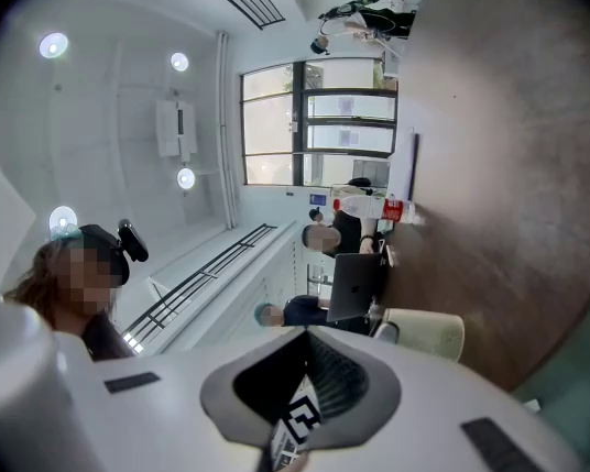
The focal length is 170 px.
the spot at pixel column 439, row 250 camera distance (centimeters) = 24
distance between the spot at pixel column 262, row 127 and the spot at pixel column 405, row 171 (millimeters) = 5261
